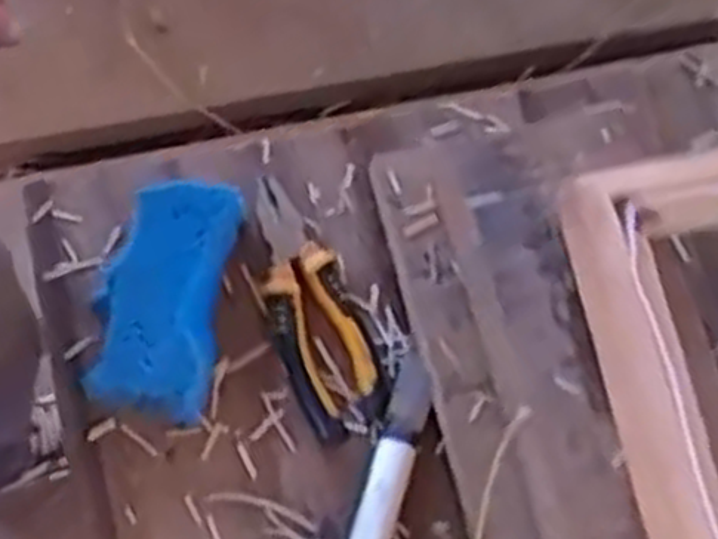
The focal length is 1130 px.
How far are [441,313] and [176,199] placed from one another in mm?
167

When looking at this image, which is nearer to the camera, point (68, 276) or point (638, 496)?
point (638, 496)

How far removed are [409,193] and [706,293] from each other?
19.6cm

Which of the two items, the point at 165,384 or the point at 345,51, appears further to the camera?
the point at 345,51

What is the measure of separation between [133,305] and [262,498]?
13.7 centimetres

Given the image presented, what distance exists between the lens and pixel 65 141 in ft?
4.535

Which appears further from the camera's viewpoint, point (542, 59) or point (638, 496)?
point (542, 59)

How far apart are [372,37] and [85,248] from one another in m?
0.828

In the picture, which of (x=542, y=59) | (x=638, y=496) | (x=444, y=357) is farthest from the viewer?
(x=542, y=59)

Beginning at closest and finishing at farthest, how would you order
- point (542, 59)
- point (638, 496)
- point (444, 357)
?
point (638, 496)
point (444, 357)
point (542, 59)

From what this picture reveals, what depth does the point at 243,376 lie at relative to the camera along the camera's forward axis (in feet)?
2.197

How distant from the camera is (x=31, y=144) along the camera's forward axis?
4.530 ft

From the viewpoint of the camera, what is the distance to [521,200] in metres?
0.635

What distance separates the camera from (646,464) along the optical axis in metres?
0.593

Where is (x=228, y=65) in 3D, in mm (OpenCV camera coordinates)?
(-165, -256, 1418)

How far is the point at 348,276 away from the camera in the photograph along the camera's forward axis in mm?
687

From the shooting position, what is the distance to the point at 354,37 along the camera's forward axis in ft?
4.675

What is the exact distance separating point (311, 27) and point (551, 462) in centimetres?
92.6

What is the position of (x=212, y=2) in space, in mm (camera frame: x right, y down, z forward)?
(-188, -340, 1436)

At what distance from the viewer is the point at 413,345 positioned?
67.5 cm

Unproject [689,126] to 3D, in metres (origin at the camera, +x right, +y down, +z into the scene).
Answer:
(0.209, -0.091, 0.750)

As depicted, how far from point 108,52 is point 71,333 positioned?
2.751 ft

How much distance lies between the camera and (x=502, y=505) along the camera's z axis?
639 millimetres
